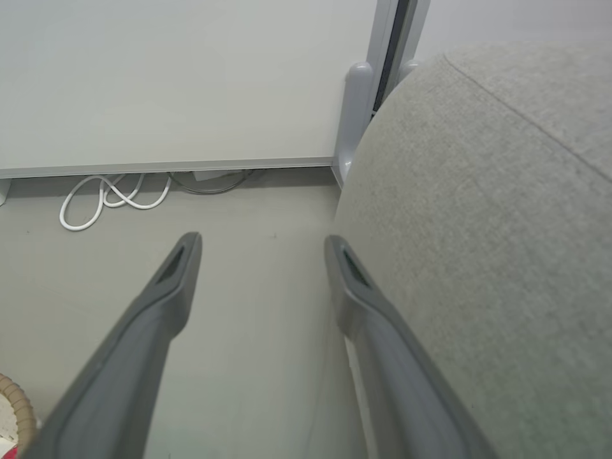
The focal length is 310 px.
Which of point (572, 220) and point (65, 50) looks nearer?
point (572, 220)

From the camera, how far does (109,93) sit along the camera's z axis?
1.413 feet

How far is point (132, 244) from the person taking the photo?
494mm

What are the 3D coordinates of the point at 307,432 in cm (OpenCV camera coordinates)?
(0.1, 22.0, 33.8)

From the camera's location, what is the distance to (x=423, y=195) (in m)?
0.173

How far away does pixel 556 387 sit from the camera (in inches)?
3.89

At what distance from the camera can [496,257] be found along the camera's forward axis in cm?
12.7

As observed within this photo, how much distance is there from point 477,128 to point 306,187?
501mm

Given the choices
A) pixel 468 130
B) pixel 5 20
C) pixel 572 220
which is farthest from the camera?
pixel 5 20

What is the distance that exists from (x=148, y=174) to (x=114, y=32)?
0.293 metres

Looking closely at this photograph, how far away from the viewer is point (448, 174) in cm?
16.1

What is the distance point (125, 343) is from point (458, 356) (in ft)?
0.417

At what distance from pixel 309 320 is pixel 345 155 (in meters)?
0.297

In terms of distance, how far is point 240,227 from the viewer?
54.8cm

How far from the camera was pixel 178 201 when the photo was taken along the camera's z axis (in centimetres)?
58.3

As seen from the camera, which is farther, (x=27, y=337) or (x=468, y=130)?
(x=27, y=337)

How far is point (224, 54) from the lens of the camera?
42.8 cm

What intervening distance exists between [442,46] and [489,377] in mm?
511

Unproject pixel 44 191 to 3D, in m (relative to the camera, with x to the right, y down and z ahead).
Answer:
(-0.533, -0.078, 0.566)

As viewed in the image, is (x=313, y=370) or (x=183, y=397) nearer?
(x=183, y=397)

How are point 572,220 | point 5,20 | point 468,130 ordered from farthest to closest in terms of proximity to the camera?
point 5,20, point 468,130, point 572,220

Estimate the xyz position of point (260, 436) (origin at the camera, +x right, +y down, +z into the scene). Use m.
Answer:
(-0.049, 0.223, 0.329)

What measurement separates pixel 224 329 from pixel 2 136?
1.585 ft
